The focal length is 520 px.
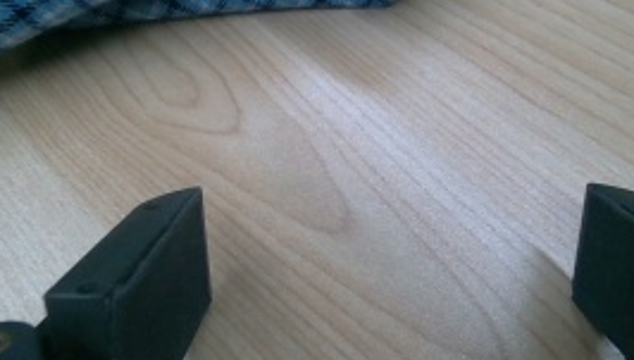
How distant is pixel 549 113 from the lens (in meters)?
0.125

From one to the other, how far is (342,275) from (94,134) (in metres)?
0.069

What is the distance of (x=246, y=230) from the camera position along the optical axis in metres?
0.113

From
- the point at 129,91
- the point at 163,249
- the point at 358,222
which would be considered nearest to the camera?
the point at 163,249

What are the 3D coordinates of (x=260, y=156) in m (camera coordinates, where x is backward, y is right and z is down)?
(-0.123, -0.013, -0.006)

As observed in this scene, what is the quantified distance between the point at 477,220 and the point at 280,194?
0.044 metres

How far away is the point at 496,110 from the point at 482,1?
0.128ft

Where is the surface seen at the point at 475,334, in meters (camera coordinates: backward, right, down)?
(-0.100, 0.031, 0.030)

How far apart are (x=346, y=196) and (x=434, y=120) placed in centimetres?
3.0

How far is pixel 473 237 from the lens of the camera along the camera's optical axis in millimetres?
110

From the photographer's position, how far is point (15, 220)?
0.384 ft

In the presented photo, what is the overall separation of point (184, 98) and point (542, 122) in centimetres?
8.9

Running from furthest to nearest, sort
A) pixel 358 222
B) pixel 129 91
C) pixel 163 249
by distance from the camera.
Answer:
pixel 129 91 > pixel 358 222 > pixel 163 249

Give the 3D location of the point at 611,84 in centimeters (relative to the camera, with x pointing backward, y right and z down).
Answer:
(-12.9, 7.6, -2.5)

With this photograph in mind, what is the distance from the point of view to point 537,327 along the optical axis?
0.100 metres

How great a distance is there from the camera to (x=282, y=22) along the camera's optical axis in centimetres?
14.4

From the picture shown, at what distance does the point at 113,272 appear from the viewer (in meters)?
0.064

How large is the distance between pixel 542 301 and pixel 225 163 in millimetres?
75

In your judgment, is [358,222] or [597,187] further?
[358,222]

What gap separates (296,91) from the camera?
13.2cm

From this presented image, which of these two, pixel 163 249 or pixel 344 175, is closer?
pixel 163 249

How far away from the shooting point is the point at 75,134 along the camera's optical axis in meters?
0.128

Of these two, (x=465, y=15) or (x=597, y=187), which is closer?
(x=597, y=187)
